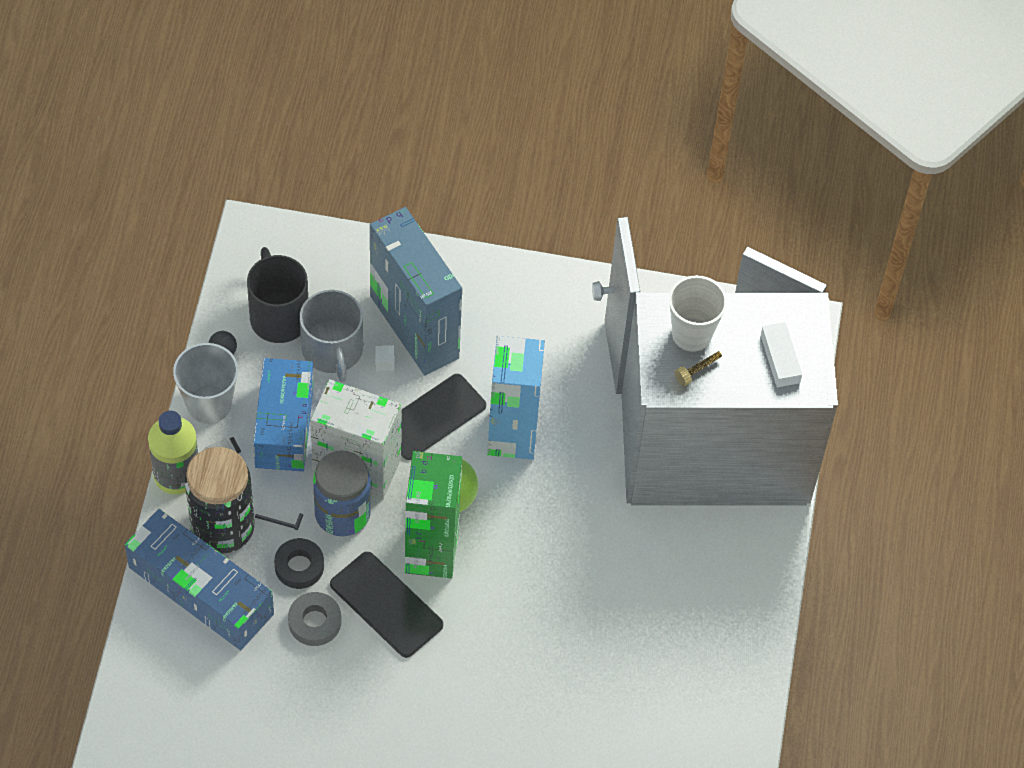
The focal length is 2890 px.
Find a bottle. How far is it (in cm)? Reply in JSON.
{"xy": [171, 451], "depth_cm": 380.2}
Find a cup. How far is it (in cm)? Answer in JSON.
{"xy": [696, 311], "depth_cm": 373.6}
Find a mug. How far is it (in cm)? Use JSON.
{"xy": [276, 297], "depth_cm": 405.3}
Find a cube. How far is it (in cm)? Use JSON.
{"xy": [384, 358], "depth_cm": 398.5}
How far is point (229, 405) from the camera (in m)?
3.935
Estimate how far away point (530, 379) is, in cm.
377.5
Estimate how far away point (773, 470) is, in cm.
383.5
